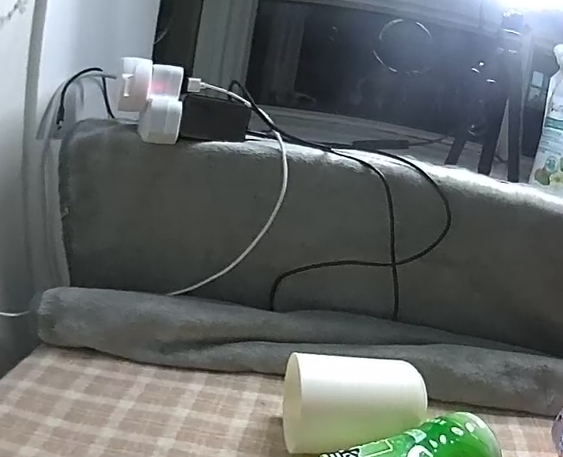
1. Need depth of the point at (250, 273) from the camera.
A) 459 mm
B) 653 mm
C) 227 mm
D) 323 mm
A) 459 mm
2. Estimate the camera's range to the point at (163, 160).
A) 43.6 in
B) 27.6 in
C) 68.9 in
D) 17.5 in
D) 17.5 in
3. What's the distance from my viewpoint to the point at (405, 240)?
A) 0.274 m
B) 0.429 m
B) 0.429 m
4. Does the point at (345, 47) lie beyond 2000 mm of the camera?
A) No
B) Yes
A) No
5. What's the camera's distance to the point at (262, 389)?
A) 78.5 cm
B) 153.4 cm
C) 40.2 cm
C) 40.2 cm
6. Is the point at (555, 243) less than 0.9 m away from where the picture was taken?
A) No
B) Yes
B) Yes
